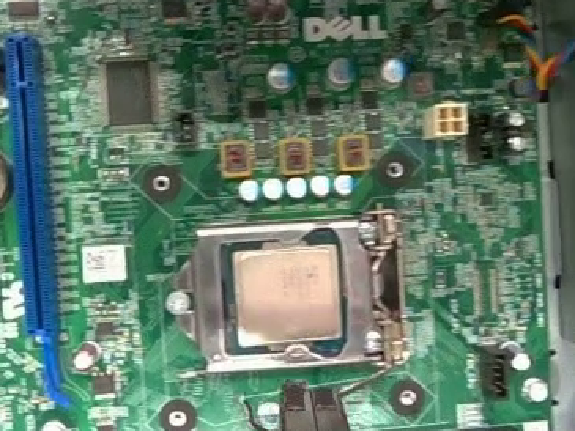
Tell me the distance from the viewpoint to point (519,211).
I'd estimate 8.2 in.

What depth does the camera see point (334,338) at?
Roughly 7.8 in.

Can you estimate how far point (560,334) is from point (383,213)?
Straight line: 3.2 in.

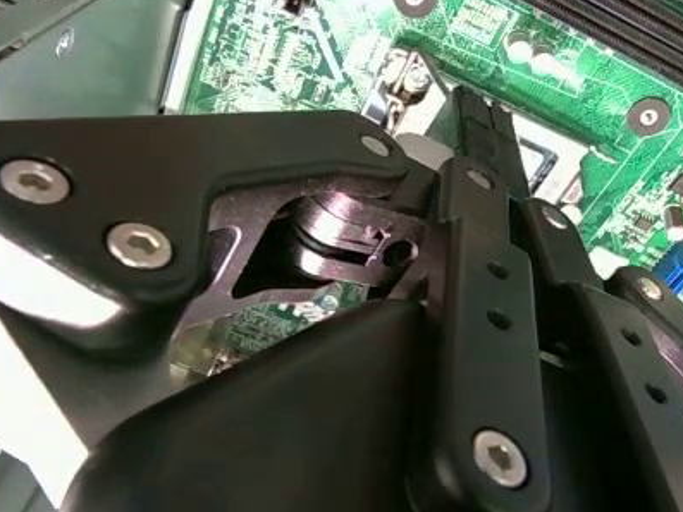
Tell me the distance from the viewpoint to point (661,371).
I'd estimate 3.7 in.

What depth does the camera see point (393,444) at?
Roughly 2.9 in.

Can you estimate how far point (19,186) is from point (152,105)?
Straight line: 6.0 in.

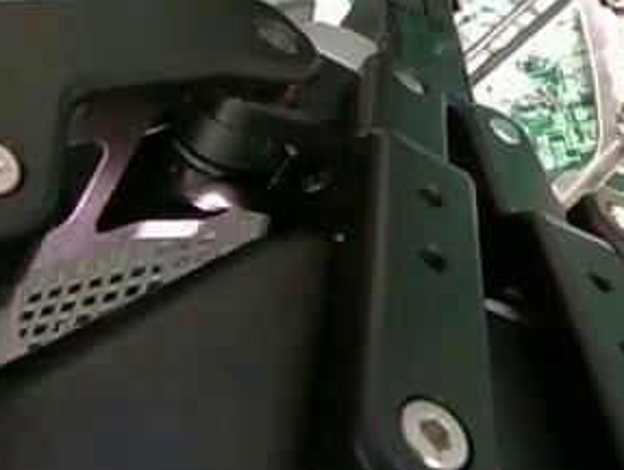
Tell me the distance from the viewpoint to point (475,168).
I'd estimate 4.8 in.

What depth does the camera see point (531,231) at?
Roughly 4.2 in.

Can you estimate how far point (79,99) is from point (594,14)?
Straight line: 5.2 in.

